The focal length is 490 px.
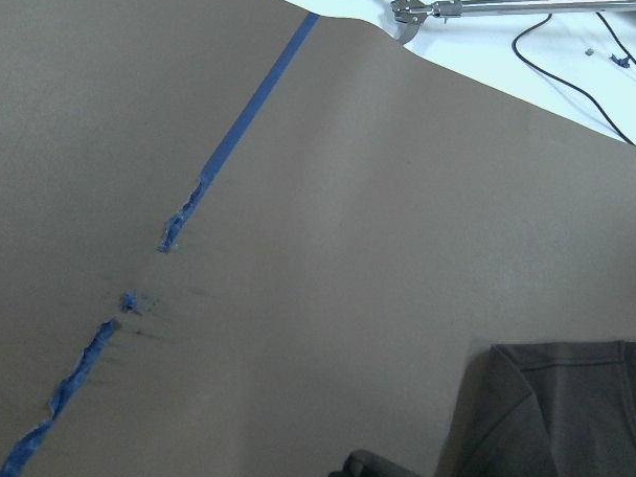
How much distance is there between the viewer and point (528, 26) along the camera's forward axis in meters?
0.647

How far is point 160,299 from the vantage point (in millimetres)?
275

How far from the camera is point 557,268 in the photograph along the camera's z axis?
1.092 ft

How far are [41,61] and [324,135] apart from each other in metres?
0.206

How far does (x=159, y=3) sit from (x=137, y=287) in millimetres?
247

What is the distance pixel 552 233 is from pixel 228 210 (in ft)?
0.749

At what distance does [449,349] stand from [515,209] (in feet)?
0.411

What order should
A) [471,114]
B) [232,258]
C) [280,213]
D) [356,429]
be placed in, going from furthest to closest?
[471,114] > [280,213] > [232,258] > [356,429]

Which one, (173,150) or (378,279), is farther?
(173,150)

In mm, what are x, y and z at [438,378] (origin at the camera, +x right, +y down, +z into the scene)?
(70, 81, 280)

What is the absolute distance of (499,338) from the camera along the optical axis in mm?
300

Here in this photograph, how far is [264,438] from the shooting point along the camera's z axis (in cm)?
24.8

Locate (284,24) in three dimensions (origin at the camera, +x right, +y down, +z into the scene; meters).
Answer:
(-0.028, -0.178, 0.406)

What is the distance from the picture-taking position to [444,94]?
0.399 metres

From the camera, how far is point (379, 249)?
31.6cm

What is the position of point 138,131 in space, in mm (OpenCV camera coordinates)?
(-120, -72, 328)

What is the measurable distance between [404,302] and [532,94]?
0.407 meters

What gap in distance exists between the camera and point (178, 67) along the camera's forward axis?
14.28 inches

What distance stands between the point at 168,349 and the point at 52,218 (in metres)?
0.108

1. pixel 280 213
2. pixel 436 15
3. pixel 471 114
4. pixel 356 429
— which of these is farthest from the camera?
pixel 436 15

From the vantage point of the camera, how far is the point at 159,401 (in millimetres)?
248

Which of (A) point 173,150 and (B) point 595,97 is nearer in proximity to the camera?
(A) point 173,150

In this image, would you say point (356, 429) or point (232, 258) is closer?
point (356, 429)
